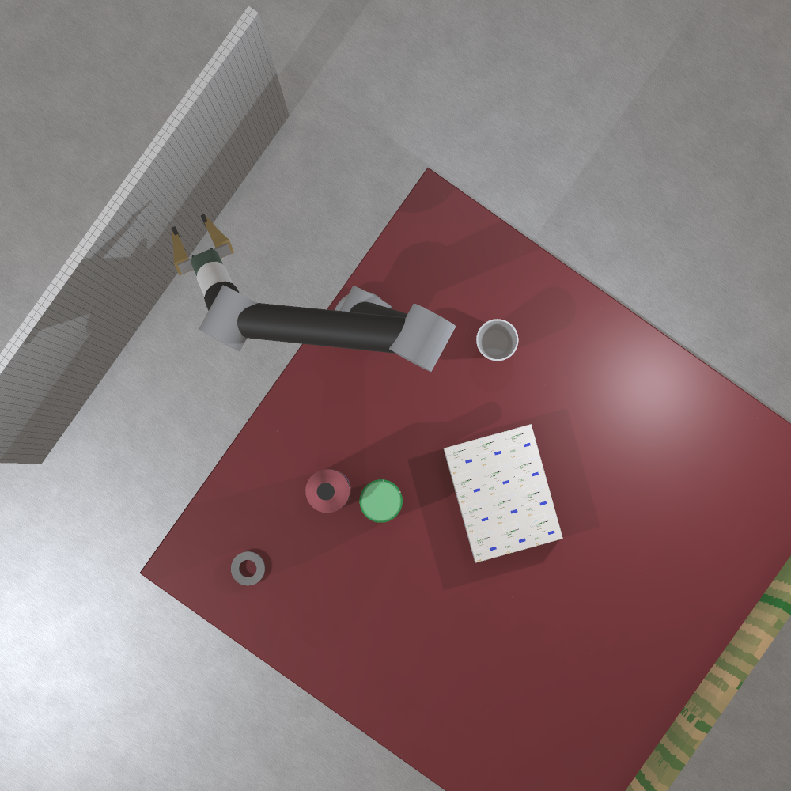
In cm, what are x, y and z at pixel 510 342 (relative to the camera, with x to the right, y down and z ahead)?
(20.7, -9.6, 477.9)

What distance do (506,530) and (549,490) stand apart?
105 mm

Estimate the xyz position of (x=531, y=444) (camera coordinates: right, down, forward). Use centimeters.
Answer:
(24.2, 8.8, 474.1)

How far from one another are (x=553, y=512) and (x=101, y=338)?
108.1cm

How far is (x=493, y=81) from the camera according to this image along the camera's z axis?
5748 millimetres

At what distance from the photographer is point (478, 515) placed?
15.541 feet

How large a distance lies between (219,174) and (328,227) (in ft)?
1.550

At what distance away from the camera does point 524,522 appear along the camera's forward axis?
15.540 ft

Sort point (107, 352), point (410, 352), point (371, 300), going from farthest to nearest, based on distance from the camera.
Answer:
point (107, 352) → point (371, 300) → point (410, 352)

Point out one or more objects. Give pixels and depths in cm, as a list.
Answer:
- bottle [327, 490]: 450.2 cm

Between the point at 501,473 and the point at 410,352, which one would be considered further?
the point at 501,473

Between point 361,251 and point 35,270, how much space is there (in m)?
0.702

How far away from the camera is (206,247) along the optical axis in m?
5.738

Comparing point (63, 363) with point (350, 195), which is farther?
point (350, 195)

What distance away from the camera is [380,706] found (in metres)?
4.791

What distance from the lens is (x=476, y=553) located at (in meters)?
4.735

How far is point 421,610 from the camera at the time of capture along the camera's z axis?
479.6 centimetres

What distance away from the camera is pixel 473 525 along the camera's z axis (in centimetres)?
473.6
